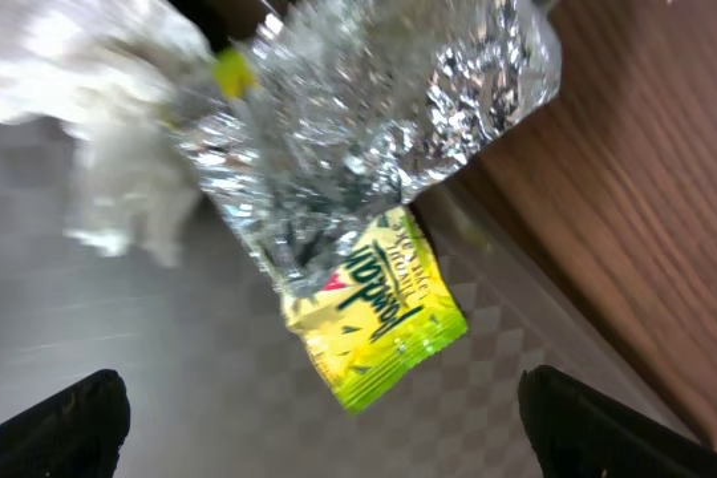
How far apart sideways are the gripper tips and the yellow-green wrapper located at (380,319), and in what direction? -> 2.1 cm to the right
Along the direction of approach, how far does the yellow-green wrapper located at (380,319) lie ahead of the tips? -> 5.0 cm
